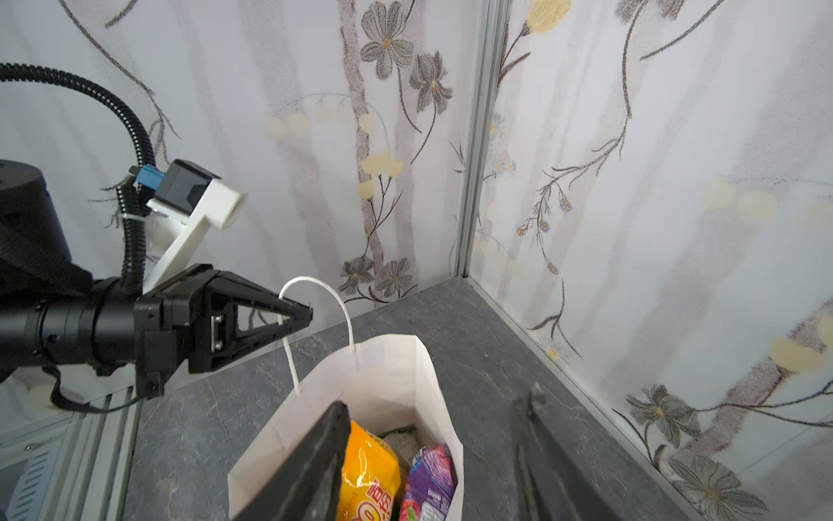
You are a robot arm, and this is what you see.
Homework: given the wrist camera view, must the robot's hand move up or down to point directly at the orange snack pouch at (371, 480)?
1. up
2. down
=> 2
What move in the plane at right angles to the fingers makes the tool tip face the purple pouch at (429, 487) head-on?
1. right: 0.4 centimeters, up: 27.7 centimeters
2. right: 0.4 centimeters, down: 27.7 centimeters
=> 2
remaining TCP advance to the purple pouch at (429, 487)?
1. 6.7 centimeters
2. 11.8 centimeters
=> 2
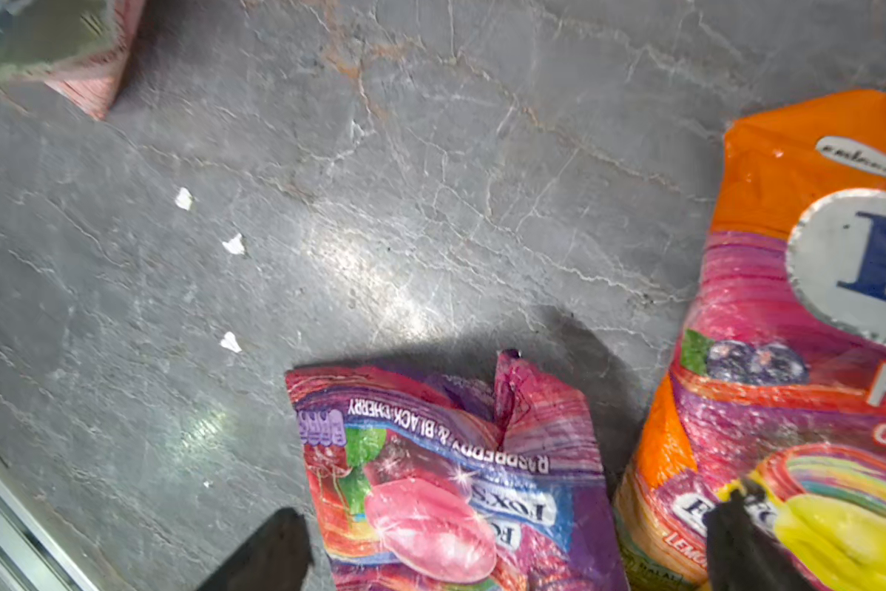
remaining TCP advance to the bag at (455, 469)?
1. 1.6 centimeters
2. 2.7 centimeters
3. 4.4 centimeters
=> 3
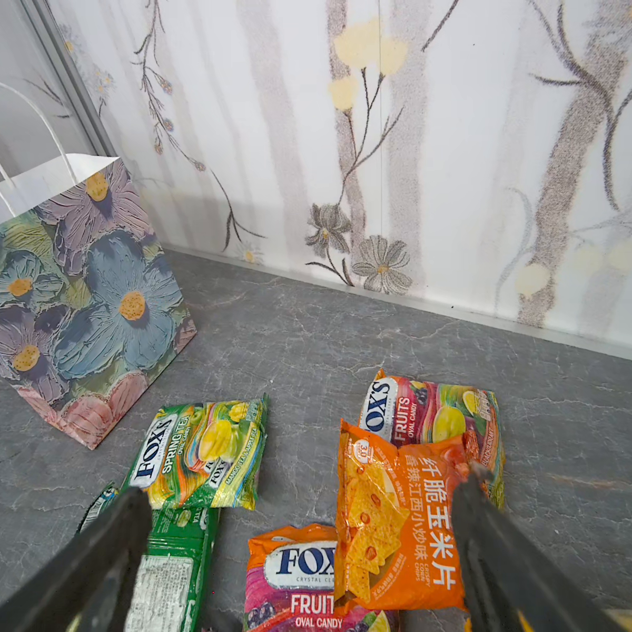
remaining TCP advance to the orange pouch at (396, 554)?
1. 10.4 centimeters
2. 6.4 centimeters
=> 1
